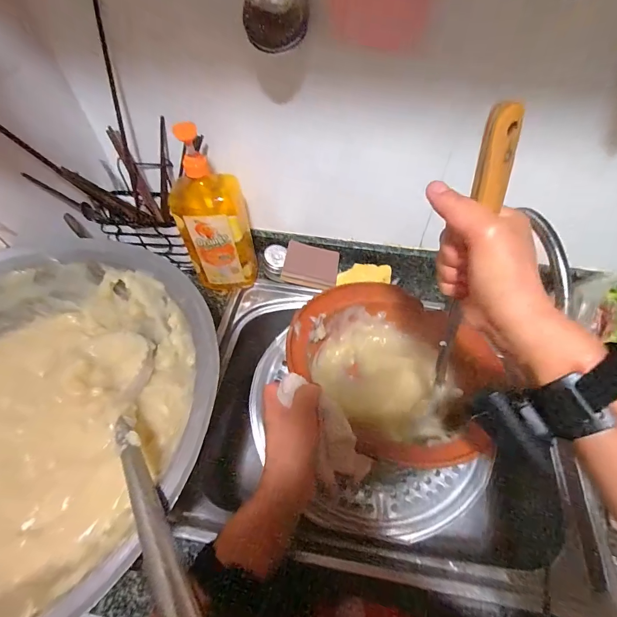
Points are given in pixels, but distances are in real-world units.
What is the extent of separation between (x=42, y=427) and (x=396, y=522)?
0.431m

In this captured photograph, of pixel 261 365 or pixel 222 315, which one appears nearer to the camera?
pixel 261 365

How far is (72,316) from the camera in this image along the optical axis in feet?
1.595

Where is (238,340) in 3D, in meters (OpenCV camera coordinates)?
(-0.125, 0.057, 0.606)

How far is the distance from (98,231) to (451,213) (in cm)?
57.6

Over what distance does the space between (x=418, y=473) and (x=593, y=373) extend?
11.29 inches

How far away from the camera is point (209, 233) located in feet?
1.784

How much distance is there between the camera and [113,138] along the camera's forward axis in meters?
0.548

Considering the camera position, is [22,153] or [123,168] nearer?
[22,153]

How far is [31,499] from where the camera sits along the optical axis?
35.7cm

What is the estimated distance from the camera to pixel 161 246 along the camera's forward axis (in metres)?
0.617

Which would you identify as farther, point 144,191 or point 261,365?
point 144,191

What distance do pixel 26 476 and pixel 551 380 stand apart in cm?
50.4

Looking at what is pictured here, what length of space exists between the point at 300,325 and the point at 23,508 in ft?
1.142

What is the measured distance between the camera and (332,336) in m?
0.505

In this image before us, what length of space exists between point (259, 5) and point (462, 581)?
689mm

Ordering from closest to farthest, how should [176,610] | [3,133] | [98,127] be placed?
[176,610] < [3,133] < [98,127]

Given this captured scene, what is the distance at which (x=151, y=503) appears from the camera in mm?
275

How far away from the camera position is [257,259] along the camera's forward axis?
2.213 ft

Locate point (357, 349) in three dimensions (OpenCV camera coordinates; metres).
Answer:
(0.075, 0.064, 0.524)

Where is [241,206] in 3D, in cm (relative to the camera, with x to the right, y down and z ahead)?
(-11.2, -17.1, 57.5)

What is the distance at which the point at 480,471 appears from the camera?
0.435m

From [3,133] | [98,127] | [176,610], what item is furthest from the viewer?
[98,127]
